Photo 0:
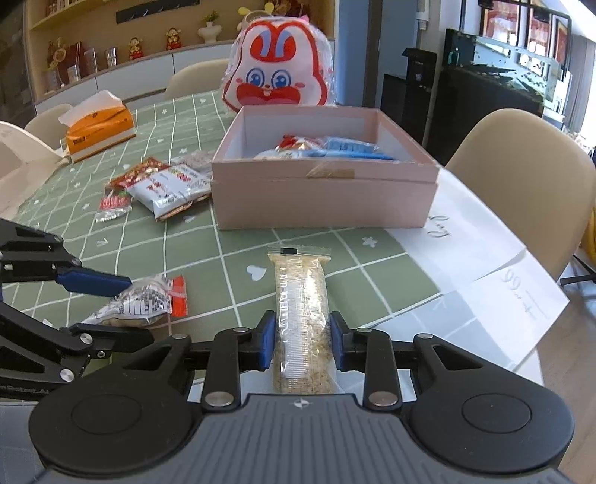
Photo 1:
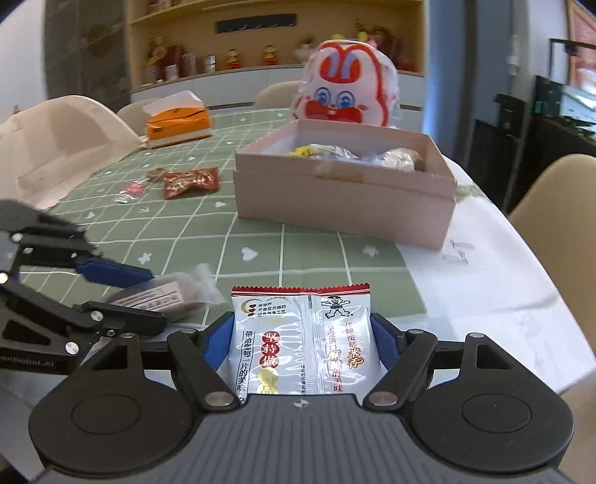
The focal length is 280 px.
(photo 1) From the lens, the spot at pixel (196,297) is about 17 centimeters away.
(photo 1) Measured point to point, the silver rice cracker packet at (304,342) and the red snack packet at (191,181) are 29 centimeters apart.
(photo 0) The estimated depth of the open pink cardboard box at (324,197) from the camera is 23 centimeters.
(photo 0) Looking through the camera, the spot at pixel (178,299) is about 17 centimeters away.
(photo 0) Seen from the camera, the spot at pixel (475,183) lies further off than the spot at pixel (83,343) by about 47 centimeters.
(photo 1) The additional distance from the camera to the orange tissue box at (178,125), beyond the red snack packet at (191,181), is 21 centimeters.
